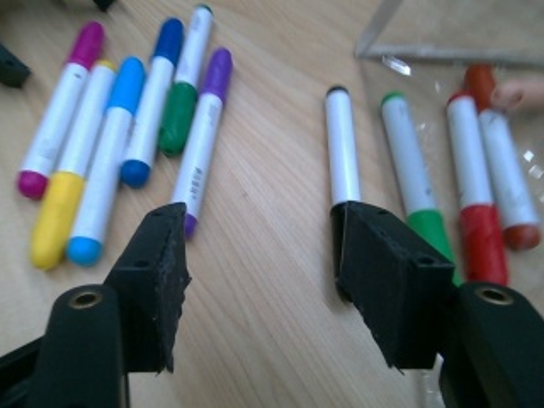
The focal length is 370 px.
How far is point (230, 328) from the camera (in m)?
0.16
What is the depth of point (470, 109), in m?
0.22
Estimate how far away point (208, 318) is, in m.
0.16
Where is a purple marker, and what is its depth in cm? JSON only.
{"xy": [43, 155], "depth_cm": 18.5}
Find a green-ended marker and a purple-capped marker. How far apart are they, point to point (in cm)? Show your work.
Green-ended marker: at (425, 221), depth ~ 17.8 cm
Purple-capped marker: at (198, 167), depth ~ 18.8 cm
Offset in the image plane ~ 11.4 cm
Depth offset = 18.8 - 17.8 = 1.0 cm
Total distance = sqrt(offset in the image plane**2 + depth offset**2) = sqrt(11.4**2 + 1.0**2) = 11.4 cm
